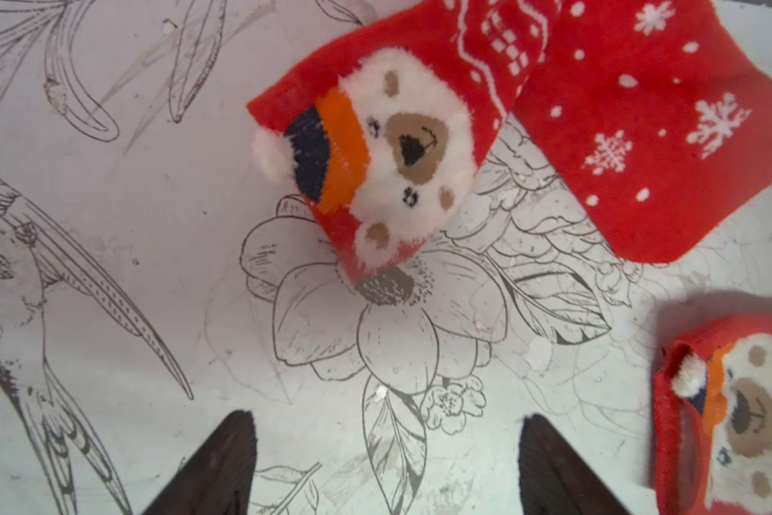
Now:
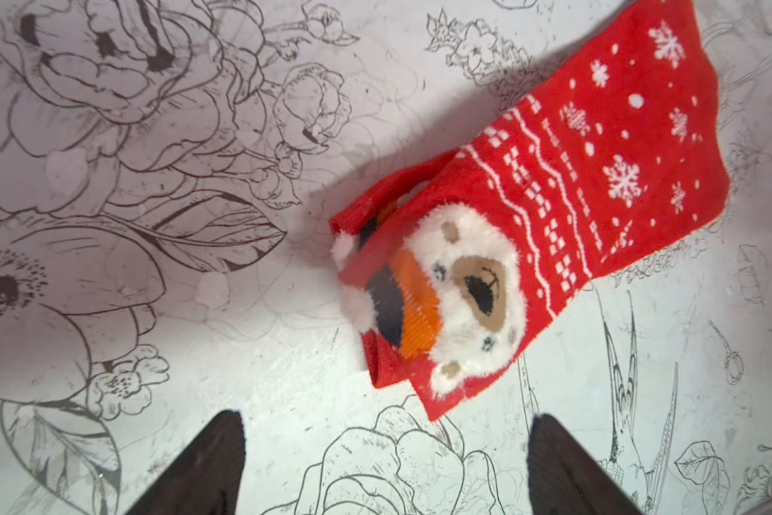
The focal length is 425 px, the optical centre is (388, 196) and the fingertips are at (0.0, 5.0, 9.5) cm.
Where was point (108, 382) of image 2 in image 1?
[441, 395]
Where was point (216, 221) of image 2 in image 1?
[561, 295]
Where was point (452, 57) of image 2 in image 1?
out of view
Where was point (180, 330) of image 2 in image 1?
[503, 377]
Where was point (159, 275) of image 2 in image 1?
[505, 322]
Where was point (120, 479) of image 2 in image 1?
[418, 485]
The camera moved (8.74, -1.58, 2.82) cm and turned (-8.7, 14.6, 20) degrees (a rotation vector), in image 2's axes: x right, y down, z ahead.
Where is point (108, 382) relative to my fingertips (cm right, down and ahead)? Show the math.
In image 1: (441, 395)
Lens distortion: small
With the camera's turn undone = (441, 395) rotated by (8.7, -14.6, -20) degrees = (384, 310)
Disparity in x = 384 - 108 = 276 px
Pixels from centre = 384 - 388 = -4 px
Depth = (focal length * move right - pixels from centre * move ahead) / disparity = (425 * 8.74 - (-4) * 2.82) / 276 = (3714.5 - (-11.28)) / 276 = 3725.78 / 276 = 13.5 cm
Right of the camera ~ -8.9 cm
Down from the camera ~ 5.5 cm
From the fingertips = (right, down, depth) - fingertips = (-8.9, 5.5, 13.5) - (0.0, 5.0, 9.5) = (-8.9, 0.5, 4.0) cm
Would closing now pinch that exact spot? no
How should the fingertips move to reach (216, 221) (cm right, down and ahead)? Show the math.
In image 1: (561, 295)
Lens distortion: small
With the camera's turn undone = (561, 295) rotated by (8.7, -14.6, -20) degrees = (455, 184)
Disparity in x = 455 - 216 = 239 px
Pixels from centre = 455 - 388 = 67 px
Depth = (focal length * move right - pixels from centre * move ahead) / disparity = (425 * 8.74 - 67 * 2.82) / 239 = (3714.5 - 188.94) / 239 = 3525.56 / 239 = 14.8 cm
Right of the camera = (x - centre x) * depth / focal length = (216 - 388) * 14.8 / 425 = -6.0 cm
Down from the camera = (y - centre y) * depth / focal length = (221 - 196) * 14.8 / 425 = 0.9 cm
From the fingertips = (right, down, depth) - fingertips = (-6.0, 0.9, 14.8) - (0.0, 5.0, 9.5) = (-6.0, -4.1, 5.3) cm
Would closing now pinch that exact spot? no
